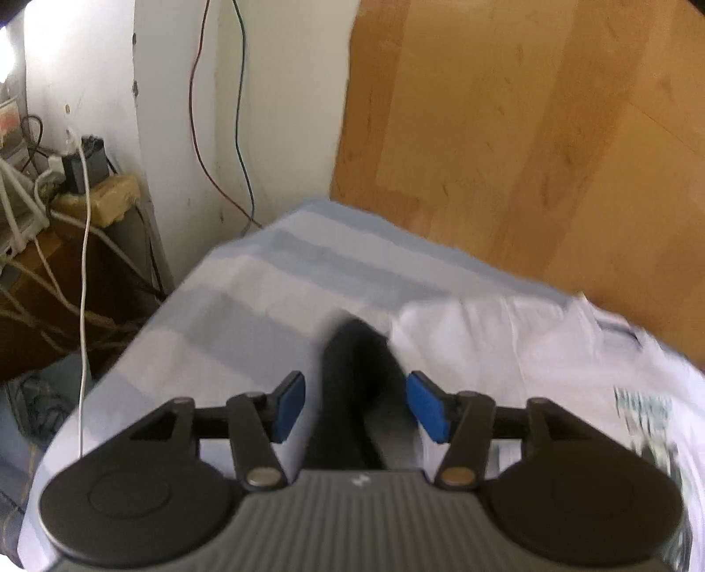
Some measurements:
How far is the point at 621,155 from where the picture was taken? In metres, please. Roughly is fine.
0.27 metres
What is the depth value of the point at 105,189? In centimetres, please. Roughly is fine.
27 centimetres
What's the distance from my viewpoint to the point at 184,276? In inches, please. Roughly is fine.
18 inches
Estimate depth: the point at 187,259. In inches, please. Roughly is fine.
18 inches
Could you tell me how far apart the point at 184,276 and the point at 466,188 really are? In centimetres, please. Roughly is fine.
43 centimetres
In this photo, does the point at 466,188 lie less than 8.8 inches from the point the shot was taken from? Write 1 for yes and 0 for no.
0
